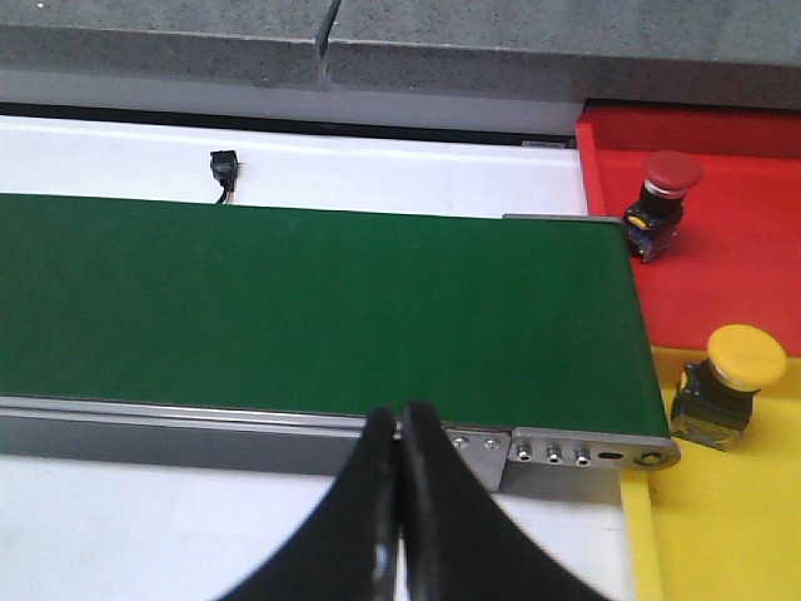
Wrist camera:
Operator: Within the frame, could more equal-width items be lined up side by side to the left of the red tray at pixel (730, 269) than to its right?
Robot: yes
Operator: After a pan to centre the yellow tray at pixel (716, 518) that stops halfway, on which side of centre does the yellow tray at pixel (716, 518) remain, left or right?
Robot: right
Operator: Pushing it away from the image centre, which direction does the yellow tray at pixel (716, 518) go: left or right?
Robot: right
